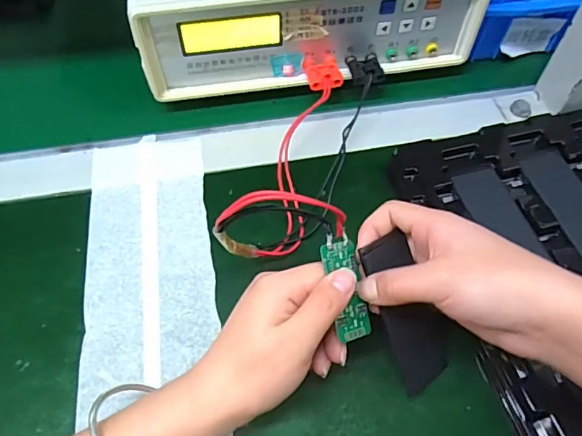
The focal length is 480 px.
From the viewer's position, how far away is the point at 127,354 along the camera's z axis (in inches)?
12.35

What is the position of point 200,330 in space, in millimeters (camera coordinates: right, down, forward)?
(-61, 76, 323)

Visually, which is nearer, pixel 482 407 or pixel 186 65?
pixel 482 407

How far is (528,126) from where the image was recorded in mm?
389

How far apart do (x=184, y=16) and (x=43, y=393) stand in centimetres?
28.0

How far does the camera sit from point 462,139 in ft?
1.24

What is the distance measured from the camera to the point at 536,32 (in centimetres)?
44.6

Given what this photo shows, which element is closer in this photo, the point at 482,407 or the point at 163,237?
the point at 482,407

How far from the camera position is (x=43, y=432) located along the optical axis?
0.28 metres

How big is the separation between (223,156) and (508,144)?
231 millimetres

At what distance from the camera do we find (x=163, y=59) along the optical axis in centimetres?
39.2

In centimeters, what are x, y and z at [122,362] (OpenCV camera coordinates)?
(-10.8, 9.4, 31.0)

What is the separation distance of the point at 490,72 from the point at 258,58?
0.815 feet

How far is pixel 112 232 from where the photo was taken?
0.36 meters

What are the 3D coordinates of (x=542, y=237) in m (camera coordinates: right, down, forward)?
(0.179, 0.014, 0.337)

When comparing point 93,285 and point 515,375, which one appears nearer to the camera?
point 515,375

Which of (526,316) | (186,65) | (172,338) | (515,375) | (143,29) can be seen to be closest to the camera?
(526,316)

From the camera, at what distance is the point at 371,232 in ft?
0.96

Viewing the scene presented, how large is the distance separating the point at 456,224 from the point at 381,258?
5.2cm

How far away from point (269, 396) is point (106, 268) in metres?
0.17

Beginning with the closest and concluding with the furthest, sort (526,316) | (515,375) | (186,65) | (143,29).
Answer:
(526,316)
(515,375)
(143,29)
(186,65)

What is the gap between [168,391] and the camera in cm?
26.1

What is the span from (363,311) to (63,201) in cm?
25.5
